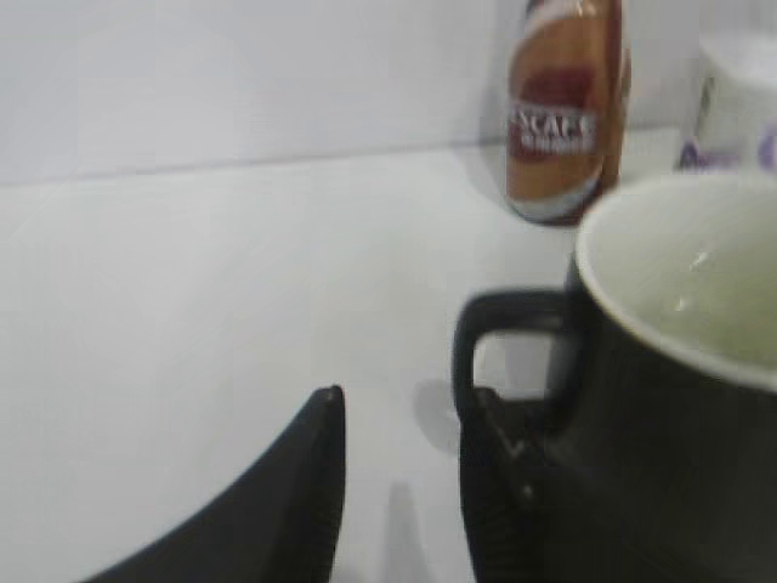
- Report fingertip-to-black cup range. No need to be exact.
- 8 cm
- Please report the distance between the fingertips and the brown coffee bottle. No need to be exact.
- 21 cm
